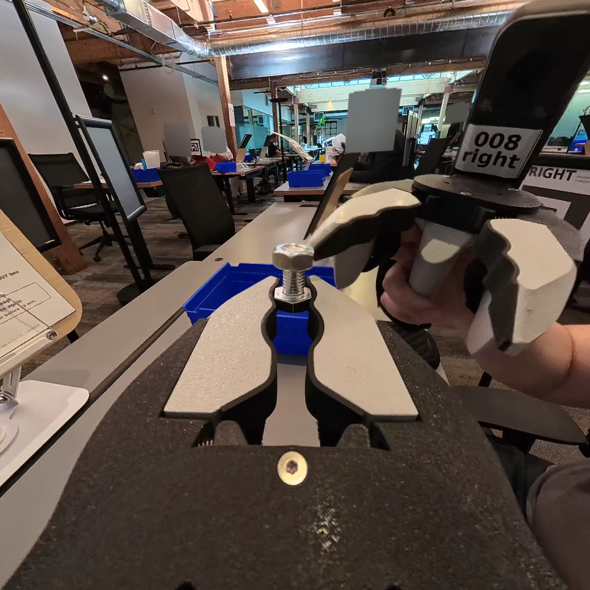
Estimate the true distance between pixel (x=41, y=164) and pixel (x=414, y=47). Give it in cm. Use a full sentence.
Measured in 3D, the distance from pixel (x=41, y=164) to pixel (x=414, y=47) is 600.3 cm.
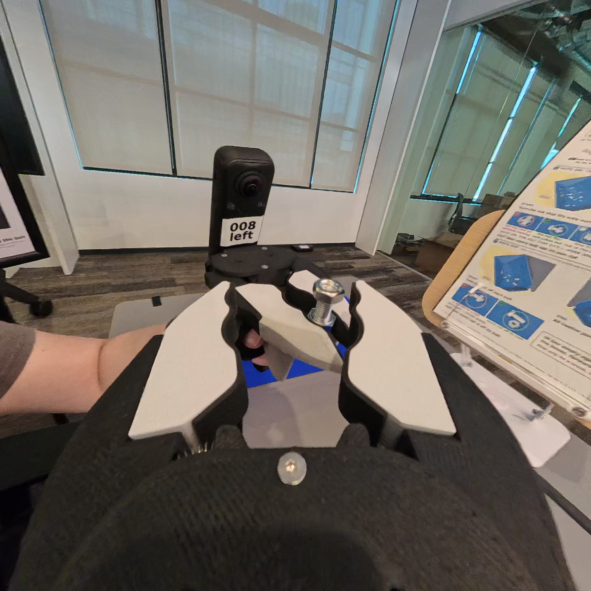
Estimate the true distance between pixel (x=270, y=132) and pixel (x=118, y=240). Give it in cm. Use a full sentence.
Measured in 3D, the distance from pixel (x=270, y=132) to pixel (x=118, y=240) is 188.8 cm.
